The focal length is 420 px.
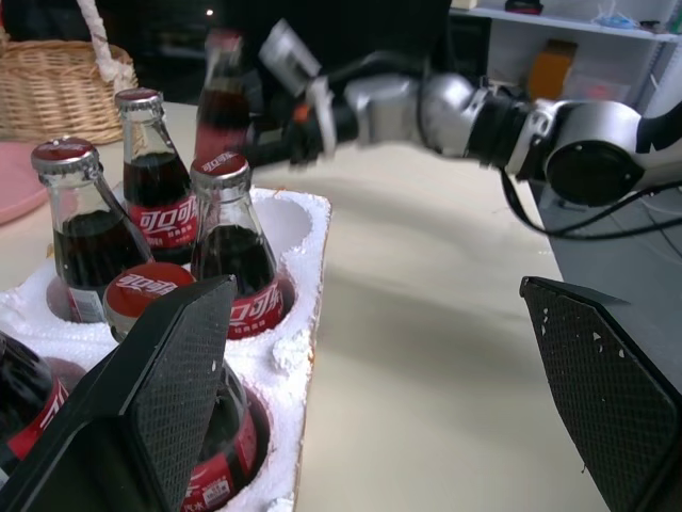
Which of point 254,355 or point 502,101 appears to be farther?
point 502,101

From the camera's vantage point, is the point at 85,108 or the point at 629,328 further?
the point at 85,108

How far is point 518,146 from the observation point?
32.8 centimetres

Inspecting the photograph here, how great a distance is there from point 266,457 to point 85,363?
4.12 inches

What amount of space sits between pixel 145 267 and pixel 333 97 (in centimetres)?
24.7

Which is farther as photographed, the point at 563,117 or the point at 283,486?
the point at 563,117

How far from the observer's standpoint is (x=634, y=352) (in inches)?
2.53

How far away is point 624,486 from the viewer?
0.066 metres

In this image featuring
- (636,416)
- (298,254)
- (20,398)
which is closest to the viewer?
(636,416)

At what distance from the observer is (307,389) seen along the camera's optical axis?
205 millimetres

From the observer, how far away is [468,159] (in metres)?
0.353

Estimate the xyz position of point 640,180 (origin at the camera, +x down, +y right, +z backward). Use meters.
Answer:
(-0.057, 0.220, -0.302)

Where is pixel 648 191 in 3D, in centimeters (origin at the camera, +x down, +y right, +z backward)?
(-5.1, 23.3, -31.2)

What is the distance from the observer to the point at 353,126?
13.59 inches

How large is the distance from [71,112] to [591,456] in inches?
25.90

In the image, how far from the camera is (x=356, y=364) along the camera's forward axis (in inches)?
12.79

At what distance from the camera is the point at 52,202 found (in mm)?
204

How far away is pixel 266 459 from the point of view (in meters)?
0.175

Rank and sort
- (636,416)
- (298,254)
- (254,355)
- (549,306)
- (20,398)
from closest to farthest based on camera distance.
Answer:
(636,416) < (549,306) < (20,398) < (254,355) < (298,254)

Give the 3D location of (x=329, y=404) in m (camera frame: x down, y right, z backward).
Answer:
(0.103, -0.007, -0.297)

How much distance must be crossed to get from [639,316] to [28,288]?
0.936 ft

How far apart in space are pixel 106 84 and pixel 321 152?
394 millimetres

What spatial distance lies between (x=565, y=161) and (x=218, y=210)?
0.840ft
